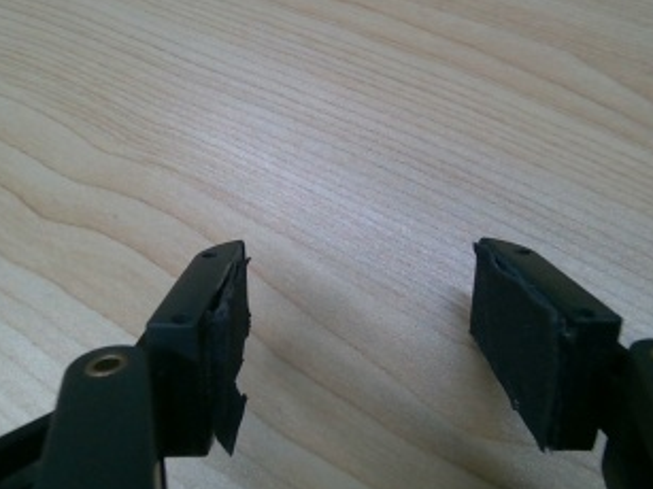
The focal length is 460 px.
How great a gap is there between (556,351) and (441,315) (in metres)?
0.047

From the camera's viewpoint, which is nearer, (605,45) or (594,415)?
(594,415)

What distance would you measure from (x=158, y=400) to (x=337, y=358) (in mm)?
54

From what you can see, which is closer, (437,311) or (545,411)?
(545,411)

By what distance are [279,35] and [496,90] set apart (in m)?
0.076

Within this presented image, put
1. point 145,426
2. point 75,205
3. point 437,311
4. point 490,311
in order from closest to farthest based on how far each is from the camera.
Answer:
point 145,426
point 490,311
point 437,311
point 75,205

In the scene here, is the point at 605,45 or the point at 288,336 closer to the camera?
the point at 288,336

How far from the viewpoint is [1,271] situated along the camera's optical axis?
0.435ft

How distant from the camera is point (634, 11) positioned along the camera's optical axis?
0.148m

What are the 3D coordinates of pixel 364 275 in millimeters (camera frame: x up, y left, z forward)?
(-8, -10, 120)

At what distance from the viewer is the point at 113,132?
5.92 inches

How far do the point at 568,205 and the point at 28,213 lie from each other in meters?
0.157

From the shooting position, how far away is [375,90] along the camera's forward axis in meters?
0.146

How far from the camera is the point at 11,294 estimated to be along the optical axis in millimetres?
129

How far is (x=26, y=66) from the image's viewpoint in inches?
6.68

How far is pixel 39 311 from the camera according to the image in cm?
12.6

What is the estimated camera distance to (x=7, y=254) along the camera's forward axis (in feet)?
0.443

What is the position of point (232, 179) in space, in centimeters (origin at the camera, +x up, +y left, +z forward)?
(1.9, 2.8, 13.8)

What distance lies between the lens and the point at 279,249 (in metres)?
0.126

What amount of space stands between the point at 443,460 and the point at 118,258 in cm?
9.9

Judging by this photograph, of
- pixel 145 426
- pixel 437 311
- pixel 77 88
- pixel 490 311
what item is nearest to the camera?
pixel 145 426

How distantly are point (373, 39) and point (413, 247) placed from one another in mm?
78

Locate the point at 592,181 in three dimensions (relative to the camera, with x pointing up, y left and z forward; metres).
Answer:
(0.017, -0.072, 0.125)
